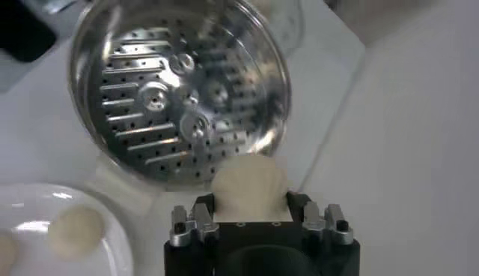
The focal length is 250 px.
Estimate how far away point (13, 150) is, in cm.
41.6
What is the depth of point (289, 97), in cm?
38.4
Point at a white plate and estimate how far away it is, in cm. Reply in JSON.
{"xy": [113, 248], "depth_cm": 43.5}
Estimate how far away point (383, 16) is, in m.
0.864
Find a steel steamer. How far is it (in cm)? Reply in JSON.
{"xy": [180, 90], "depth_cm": 39.4}
